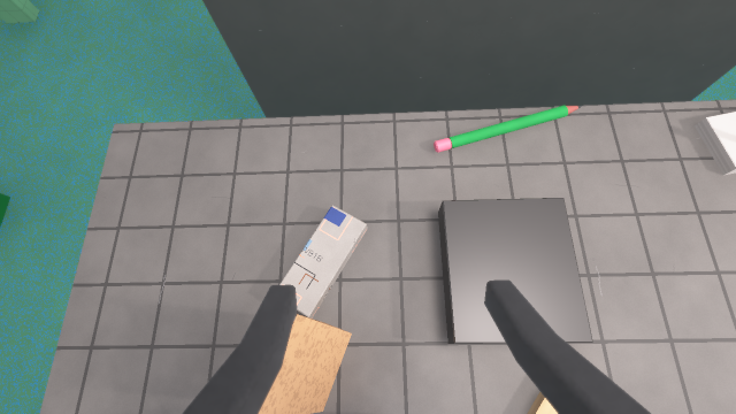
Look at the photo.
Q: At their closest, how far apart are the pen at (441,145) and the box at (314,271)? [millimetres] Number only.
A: 83
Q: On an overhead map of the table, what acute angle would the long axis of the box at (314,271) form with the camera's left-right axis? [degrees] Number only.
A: 59
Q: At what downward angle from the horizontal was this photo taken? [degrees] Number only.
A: 70
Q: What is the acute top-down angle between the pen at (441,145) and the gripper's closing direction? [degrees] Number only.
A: 15
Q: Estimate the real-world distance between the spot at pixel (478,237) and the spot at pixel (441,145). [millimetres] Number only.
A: 83
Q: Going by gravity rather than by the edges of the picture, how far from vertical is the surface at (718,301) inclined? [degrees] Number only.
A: 90
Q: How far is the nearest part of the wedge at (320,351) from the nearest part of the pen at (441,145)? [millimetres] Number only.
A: 151
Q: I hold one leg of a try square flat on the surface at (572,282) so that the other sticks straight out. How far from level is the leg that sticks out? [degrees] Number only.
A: 90
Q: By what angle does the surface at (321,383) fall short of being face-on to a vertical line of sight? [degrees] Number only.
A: 75
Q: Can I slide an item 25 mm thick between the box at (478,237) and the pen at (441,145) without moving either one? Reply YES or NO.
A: YES
